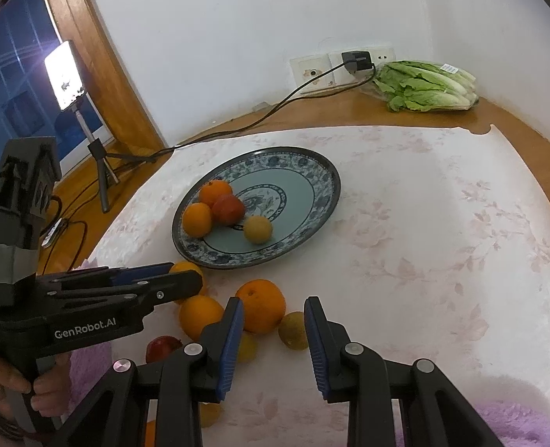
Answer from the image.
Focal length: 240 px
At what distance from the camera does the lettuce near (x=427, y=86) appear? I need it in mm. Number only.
301
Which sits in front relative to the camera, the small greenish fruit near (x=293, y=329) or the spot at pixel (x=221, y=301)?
small greenish fruit near (x=293, y=329)
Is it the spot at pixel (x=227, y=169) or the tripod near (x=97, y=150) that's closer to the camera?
spot at pixel (x=227, y=169)
